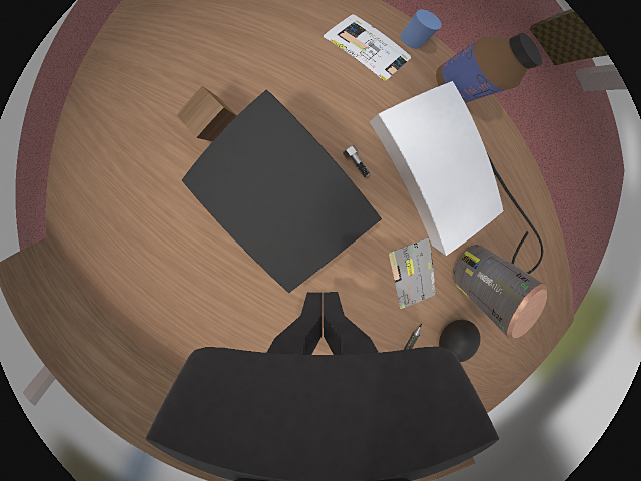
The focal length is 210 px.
The distance between the lens and the can at (500, 290) is 15.5 centimetres.
Measured in 3D, the distance from the bolt at (356, 159) to the card at (413, 273) is 15.0 centimetres.
The estimated distance from the can at (500, 290) to the marker at (413, 338) is 15.2 centimetres.
The vector from the cube at (206, 115) to the box at (279, 192) has a length of 10.4 centimetres.
Measured point to point, point (426, 233) and point (505, 221) are 14.4 centimetres apart.
The depth of the marker at (413, 338) is 26.7 centimetres.
The photo places the bolt at (356, 159) at a depth of 19.1 centimetres.
Along the depth axis, point (426, 233) lies beyond the cube at (206, 115) by 7.9 centimetres.
